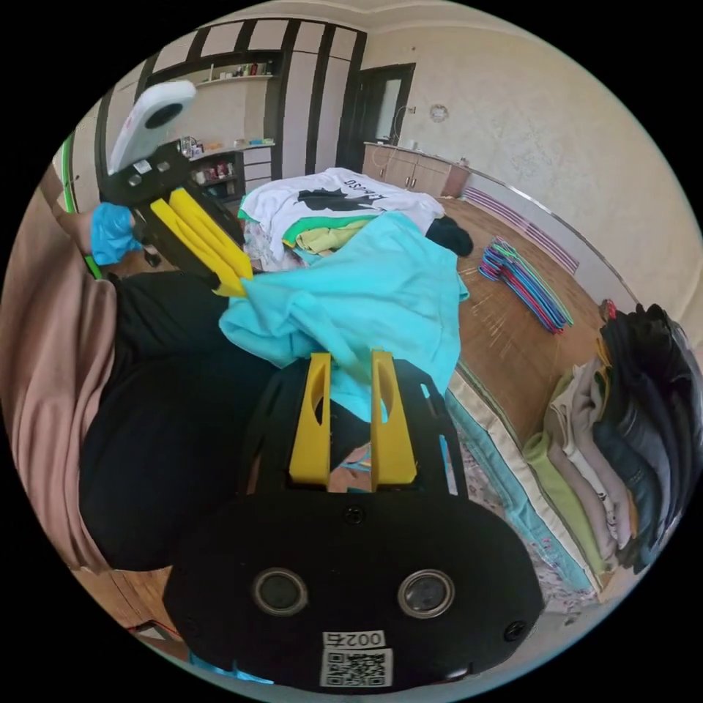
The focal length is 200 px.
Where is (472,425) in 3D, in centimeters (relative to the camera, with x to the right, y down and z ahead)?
(20.8, 12.5, 30.9)

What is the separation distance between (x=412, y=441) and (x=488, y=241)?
1293mm

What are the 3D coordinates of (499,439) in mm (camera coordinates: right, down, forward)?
(260, 150, 289)

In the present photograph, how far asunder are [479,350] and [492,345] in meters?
0.056

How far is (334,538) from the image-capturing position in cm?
3.8

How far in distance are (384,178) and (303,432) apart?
287.1cm

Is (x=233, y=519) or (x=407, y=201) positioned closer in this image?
(x=233, y=519)

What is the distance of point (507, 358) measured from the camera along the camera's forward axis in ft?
1.287

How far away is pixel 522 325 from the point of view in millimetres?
485

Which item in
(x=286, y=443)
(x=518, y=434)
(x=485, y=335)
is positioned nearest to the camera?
(x=286, y=443)

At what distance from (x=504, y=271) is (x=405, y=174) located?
6.761 ft

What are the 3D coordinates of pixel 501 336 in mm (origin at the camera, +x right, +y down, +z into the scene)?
(371, -45, 431)

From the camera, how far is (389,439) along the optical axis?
7.0 centimetres

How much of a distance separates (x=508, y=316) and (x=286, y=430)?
2.133ft

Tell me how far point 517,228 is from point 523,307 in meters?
1.785

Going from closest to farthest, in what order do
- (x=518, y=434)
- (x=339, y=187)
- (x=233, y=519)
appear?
(x=233, y=519) < (x=518, y=434) < (x=339, y=187)

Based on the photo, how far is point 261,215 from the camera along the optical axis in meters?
0.642

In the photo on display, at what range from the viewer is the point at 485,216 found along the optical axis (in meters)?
1.428

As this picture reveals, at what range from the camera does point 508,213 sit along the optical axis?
1441 millimetres

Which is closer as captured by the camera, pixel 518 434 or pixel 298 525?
pixel 298 525

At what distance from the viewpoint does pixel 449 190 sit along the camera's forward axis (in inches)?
62.83

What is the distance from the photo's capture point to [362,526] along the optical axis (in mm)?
41

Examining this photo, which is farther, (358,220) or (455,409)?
(358,220)
